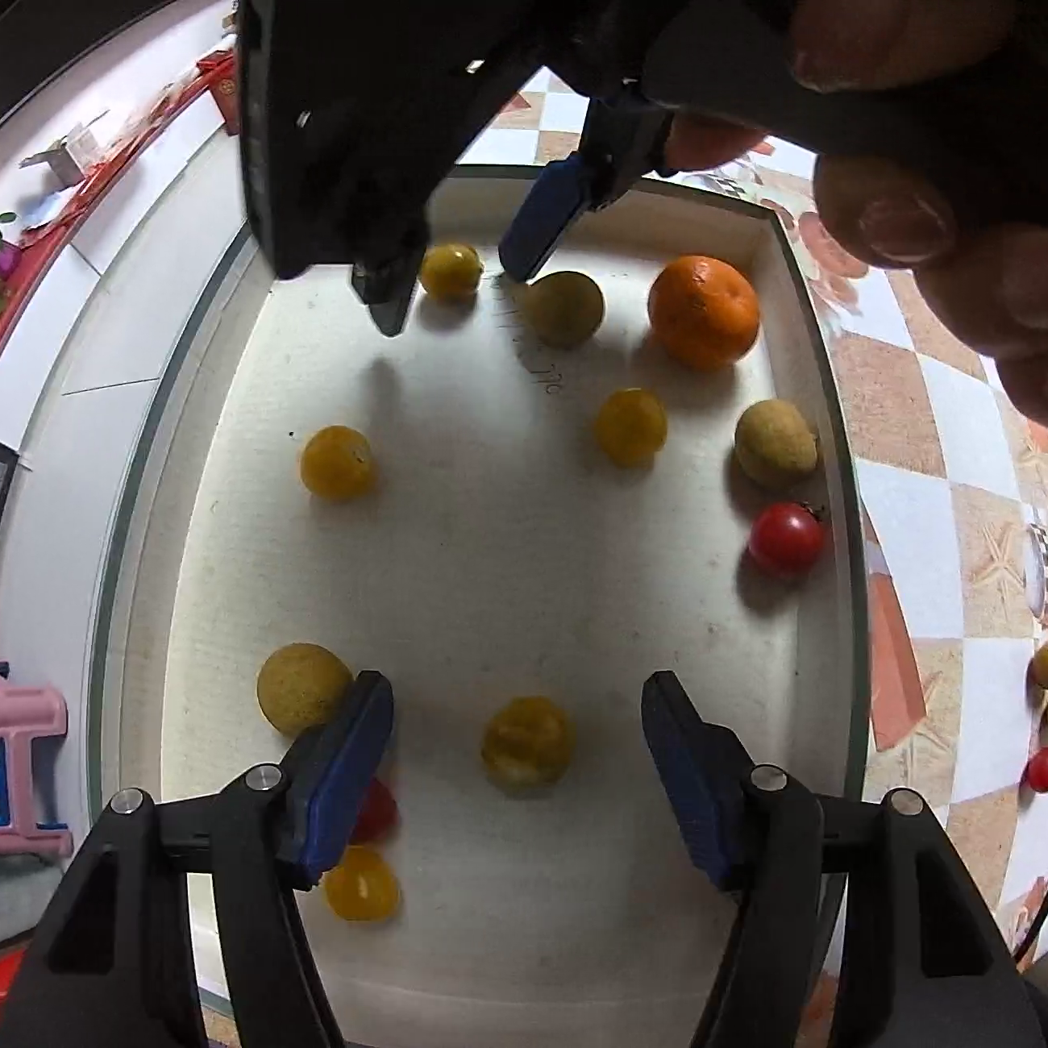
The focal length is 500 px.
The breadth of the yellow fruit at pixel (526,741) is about 2.4 cm.
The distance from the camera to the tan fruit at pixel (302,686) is 11.0 cm.
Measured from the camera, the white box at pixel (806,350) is 13.6 cm away.
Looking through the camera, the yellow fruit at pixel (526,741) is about 11.9 cm away.
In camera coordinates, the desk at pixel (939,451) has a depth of 15.5 cm.
